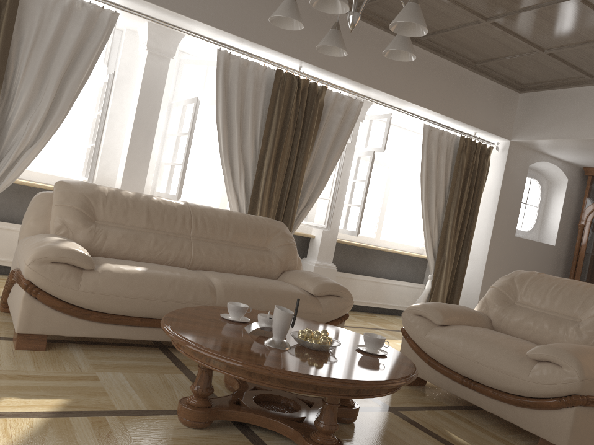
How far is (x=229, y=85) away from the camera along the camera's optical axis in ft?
15.4

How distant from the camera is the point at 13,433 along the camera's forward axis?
6.30 feet

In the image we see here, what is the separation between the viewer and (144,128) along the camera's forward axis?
4702 mm

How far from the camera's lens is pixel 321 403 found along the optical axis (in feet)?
8.69

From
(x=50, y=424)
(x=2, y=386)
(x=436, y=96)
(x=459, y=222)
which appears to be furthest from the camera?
(x=459, y=222)

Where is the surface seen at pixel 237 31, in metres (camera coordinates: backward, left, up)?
(-4.47, 0.49, 1.55)

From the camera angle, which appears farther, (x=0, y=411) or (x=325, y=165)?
(x=325, y=165)

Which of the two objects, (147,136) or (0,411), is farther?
(147,136)

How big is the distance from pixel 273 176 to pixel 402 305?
9.28 feet

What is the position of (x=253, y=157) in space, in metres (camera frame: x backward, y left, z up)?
(-4.85, 0.38, 0.58)

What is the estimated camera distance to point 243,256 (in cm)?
395

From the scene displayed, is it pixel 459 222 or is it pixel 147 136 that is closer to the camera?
pixel 147 136

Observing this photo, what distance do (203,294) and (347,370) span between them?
1.37 metres

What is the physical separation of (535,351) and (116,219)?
2608 mm

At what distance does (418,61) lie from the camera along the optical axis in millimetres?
5481

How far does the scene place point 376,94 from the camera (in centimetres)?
544

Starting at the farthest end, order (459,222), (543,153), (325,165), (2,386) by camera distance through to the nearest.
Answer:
(543,153)
(459,222)
(325,165)
(2,386)

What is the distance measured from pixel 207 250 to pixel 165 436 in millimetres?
1797

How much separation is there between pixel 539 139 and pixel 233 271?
393cm

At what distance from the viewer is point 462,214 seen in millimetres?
6228

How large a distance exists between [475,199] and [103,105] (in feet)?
13.5

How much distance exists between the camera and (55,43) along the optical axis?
156 inches

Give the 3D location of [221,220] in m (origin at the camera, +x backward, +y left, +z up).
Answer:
(-4.00, 0.55, 0.02)
